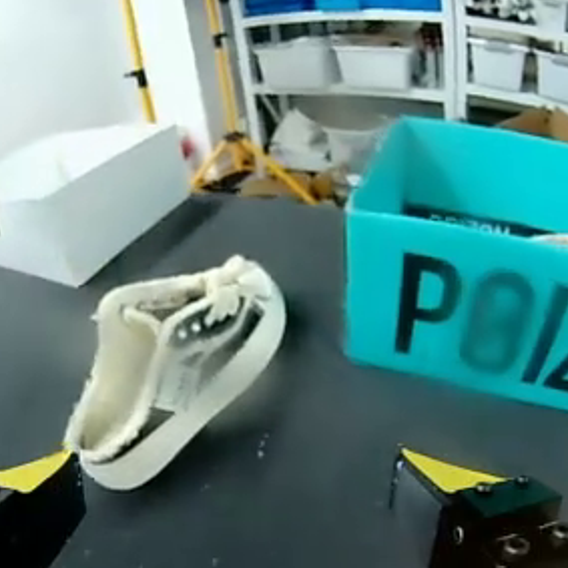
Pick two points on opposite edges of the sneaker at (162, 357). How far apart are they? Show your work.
Actual size ≈ 14.1 cm
Edges: (102, 296), (217, 414)
Size in the image = √((217 - 102)² + (414 - 296)²) = 165 px
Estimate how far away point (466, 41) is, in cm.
150.2
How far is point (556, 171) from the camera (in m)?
0.396
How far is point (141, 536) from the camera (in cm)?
28.3
